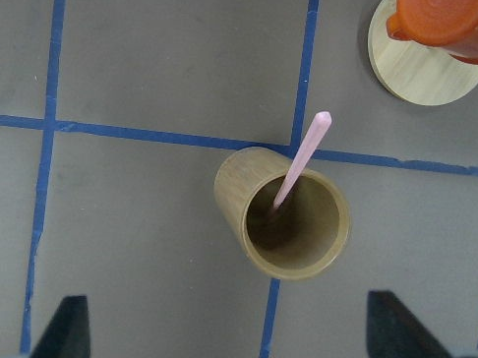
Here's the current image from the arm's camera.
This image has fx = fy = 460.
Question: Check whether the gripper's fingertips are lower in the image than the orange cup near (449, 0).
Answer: yes

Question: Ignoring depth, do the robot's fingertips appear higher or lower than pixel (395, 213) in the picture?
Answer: lower

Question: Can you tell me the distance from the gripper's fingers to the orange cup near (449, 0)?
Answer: approx. 247mm

